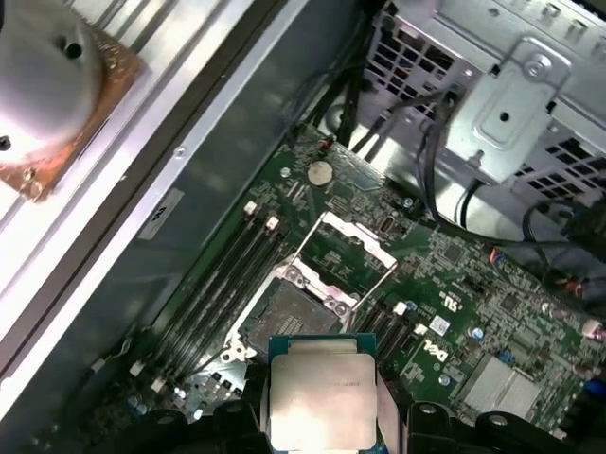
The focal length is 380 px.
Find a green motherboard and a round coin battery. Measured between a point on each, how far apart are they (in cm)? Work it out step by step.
Green motherboard: at (464, 313), depth ≈ 29.3 cm
Round coin battery: at (322, 172), depth ≈ 29.7 cm
Offset across the image ≈ 15.7 cm
Depth offset = 29.7 - 29.3 = 0.4 cm
Straight-line distance = √(offset across the image² + depth offset²) = √(15.7² + 0.4²) = 15.7 cm
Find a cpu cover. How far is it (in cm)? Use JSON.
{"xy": [349, 248], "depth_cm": 29.8}
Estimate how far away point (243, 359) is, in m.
0.288
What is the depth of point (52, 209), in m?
0.324
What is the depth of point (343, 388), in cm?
15.0
